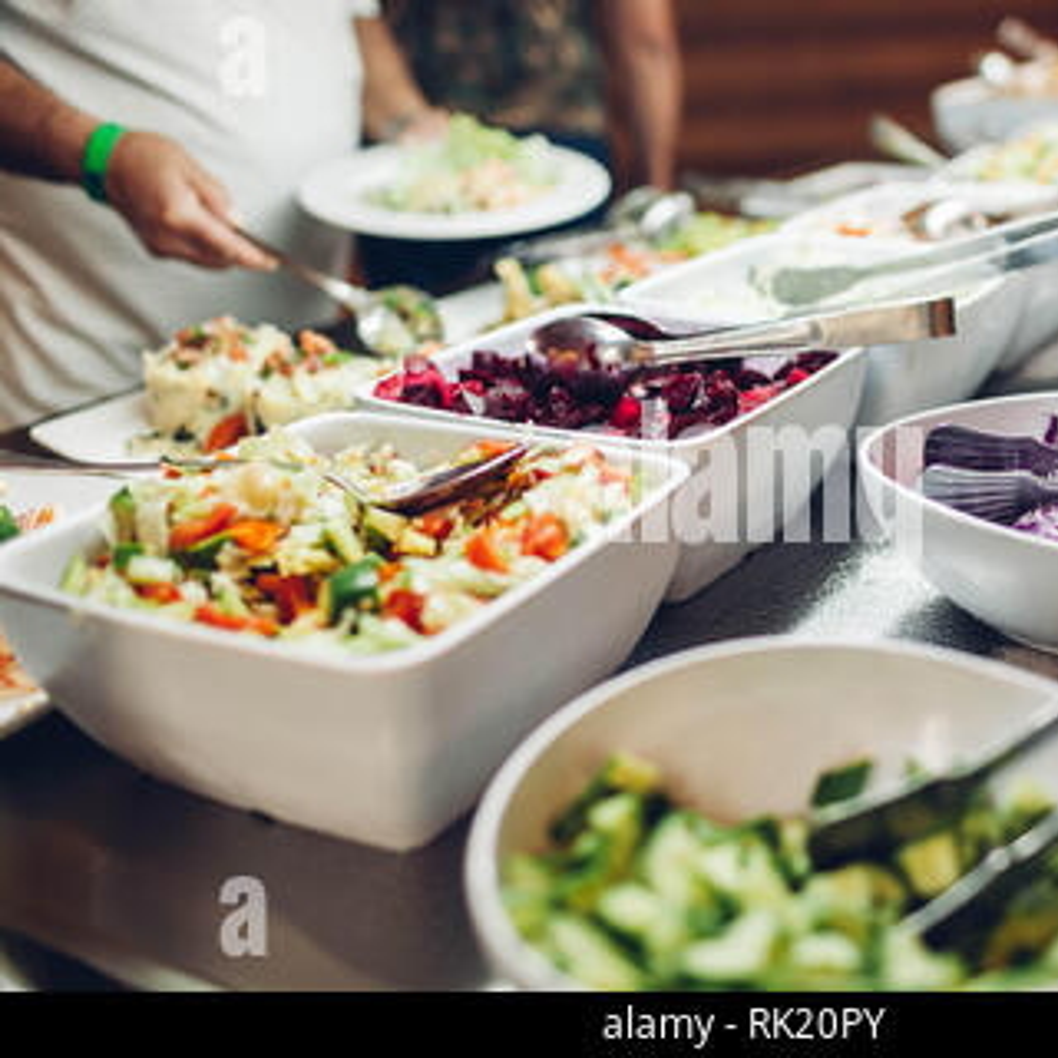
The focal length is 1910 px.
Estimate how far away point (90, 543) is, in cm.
79.2
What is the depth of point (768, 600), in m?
0.914
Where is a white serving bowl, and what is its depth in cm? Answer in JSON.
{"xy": [838, 719], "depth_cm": 71.7}
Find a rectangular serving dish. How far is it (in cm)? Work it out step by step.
Pixel: (709, 457)
Edge pixels: (358, 391), (821, 477)
Size in pixels = sqrt((821 - 358)^2 + (477 - 391)^2) = 471 px
Real size: about 22.7 cm
Distance from the camera = focal length * real size / size in pixels = 1910 * 22.7 / 471 = 92.1 cm
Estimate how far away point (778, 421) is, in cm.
91.8
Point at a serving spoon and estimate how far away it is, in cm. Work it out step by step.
Pixel: (742, 338)
Edge pixels: (530, 348), (953, 322)
Size in pixels = sqrt((953 - 530)^2 + (348 - 322)^2) = 424 px
Real size: about 21.0 cm
Distance from the camera = focal length * real size / size in pixels = 1910 * 21.0 / 424 = 94.6 cm
